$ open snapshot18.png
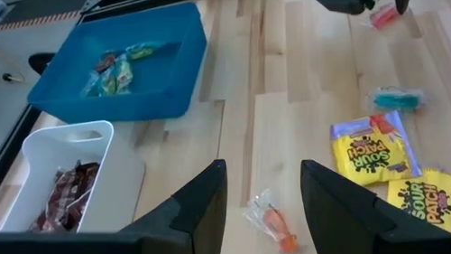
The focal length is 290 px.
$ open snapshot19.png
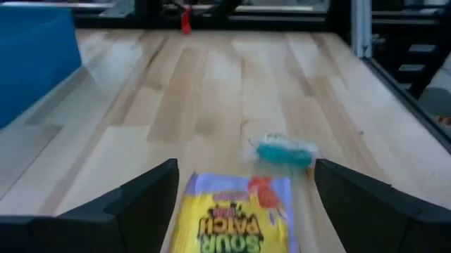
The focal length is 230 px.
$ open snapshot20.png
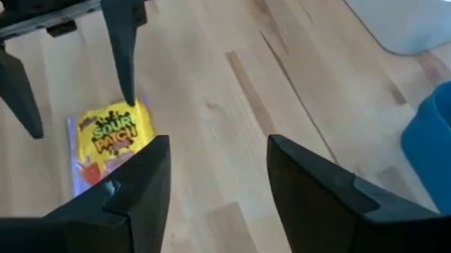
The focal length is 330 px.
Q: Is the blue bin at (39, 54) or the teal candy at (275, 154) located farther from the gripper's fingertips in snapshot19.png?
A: blue bin
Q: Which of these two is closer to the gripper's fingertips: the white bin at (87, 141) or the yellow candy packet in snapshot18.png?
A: yellow candy packet
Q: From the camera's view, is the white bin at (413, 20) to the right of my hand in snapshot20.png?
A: Yes
